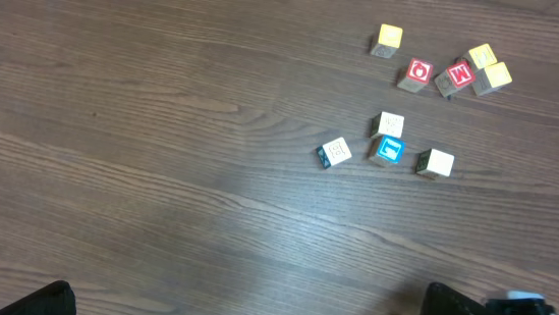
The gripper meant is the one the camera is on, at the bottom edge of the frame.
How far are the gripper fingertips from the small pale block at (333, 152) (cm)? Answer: 36.1
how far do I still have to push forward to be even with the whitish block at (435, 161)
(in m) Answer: 0.328
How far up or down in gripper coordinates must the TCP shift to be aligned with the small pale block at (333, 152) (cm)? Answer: 7.9 down
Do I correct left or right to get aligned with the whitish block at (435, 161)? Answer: right
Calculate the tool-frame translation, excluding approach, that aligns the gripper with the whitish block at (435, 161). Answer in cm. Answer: 25.0 right / 9.0 down
